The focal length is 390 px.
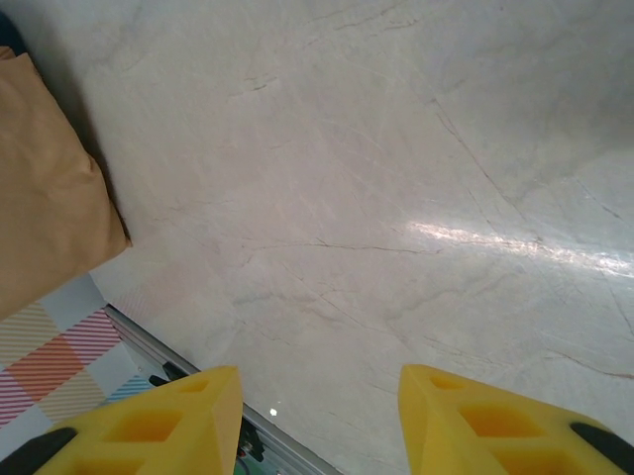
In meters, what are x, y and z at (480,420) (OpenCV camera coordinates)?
(0.031, 0.033, 0.070)

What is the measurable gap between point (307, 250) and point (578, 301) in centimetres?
12.2

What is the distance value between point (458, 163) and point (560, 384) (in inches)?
3.73

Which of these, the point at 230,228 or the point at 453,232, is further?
the point at 230,228

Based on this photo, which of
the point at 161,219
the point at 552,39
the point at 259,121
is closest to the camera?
the point at 552,39

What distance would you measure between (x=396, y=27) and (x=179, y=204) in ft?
0.674

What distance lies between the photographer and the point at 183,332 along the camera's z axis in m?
0.440

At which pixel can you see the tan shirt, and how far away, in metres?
(45, 198), 0.313 metres

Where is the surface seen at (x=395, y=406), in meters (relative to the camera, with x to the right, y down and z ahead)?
(0.050, 0.100, 0.230)

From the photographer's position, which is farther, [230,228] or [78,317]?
[78,317]

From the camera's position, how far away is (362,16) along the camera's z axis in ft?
0.408

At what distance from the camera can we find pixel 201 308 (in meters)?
0.361

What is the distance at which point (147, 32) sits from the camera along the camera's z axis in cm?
20.2

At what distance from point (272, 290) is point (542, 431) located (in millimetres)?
204

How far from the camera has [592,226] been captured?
0.367 ft

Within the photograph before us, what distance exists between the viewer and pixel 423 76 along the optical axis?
0.399 ft

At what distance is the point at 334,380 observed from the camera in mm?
264

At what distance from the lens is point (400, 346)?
198mm
